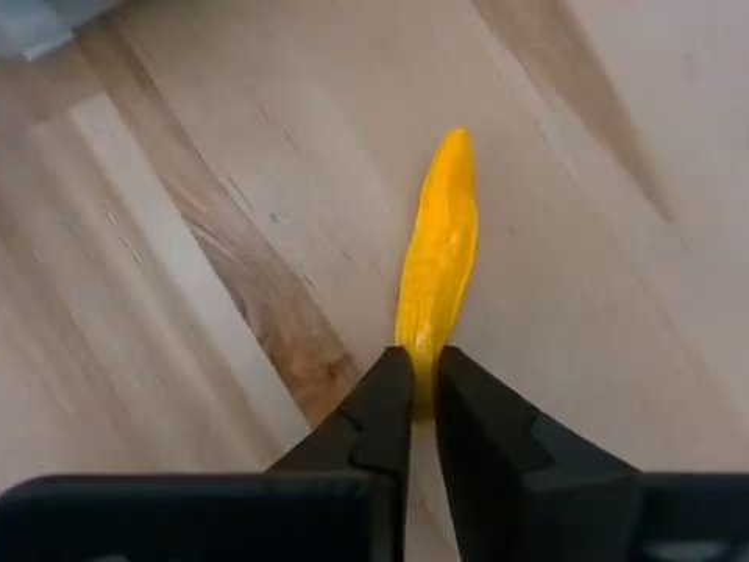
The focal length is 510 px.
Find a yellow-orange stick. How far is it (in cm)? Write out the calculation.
Location: (445, 236)
Edges: (405, 266), (467, 281)
Size in pixels = √((467 − 405)² + (281 − 266)²) = 64 px
True size ≈ 1.4 cm
Depth = focal length × true size ÷ size in pixels = 510 × 1.4 ÷ 64 = 11.2 cm
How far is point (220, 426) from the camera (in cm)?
10.7
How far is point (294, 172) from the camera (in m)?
0.120
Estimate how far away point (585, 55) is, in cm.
13.9
